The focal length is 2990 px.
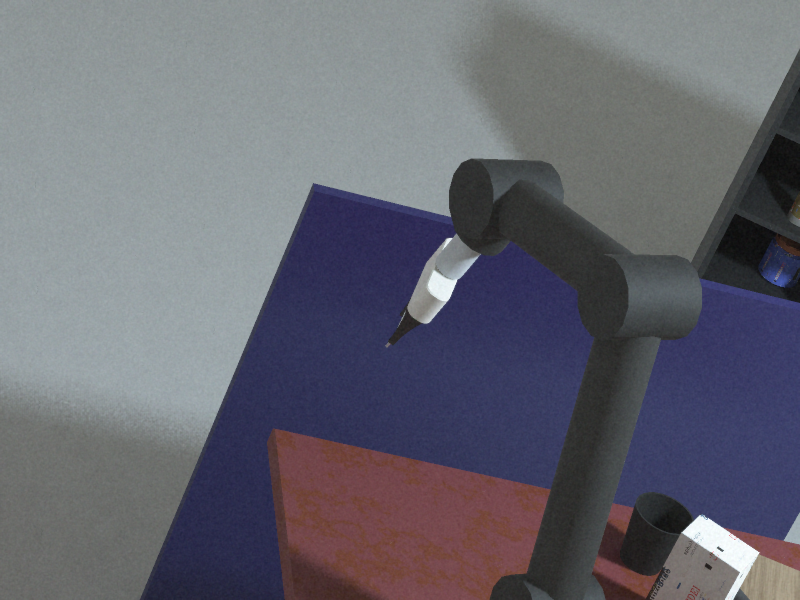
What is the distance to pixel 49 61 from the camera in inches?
238.42

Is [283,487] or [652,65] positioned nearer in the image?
[283,487]

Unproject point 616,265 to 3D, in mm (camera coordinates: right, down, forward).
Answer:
(260, -41, 3595)

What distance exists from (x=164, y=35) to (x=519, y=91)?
0.851 metres

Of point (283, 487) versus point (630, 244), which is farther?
point (630, 244)

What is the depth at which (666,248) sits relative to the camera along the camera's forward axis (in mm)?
6345

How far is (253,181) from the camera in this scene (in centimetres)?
596.8

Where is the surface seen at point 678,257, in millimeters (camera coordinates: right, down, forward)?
(341, -52, 3665)

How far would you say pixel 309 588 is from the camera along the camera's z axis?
12.721 ft

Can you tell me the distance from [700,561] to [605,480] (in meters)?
0.342

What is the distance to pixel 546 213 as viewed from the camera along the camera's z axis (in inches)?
149.39

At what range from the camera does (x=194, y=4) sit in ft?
21.191

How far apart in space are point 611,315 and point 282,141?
2.599 m

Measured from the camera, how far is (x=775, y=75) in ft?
23.628

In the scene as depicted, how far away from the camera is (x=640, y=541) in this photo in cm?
413.1

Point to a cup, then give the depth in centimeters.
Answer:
(653, 532), 411.0 centimeters

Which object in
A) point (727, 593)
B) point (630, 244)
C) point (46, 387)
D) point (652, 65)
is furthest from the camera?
point (652, 65)

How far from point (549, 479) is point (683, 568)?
555 millimetres
